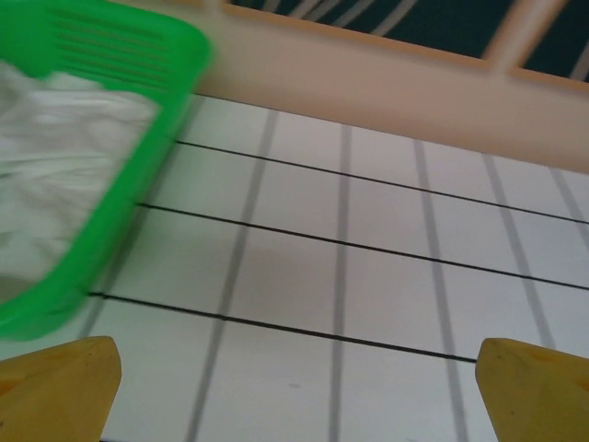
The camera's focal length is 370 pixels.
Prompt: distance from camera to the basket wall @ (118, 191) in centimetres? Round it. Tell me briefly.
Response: Around 24 centimetres.

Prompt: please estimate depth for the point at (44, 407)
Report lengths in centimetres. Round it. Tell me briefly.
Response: Around 7 centimetres.

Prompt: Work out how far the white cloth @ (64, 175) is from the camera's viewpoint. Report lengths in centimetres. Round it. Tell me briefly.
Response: Close to 32 centimetres.

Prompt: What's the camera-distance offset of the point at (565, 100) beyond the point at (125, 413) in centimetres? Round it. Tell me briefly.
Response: The point at (565, 100) is farther by 20 centimetres.

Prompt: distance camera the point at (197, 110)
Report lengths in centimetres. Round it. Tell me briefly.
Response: Its depth is about 46 centimetres.

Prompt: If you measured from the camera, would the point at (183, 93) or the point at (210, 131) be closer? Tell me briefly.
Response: Closer: the point at (183, 93)

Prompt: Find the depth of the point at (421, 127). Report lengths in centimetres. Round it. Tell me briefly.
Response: The camera is 50 centimetres from the point at (421, 127).

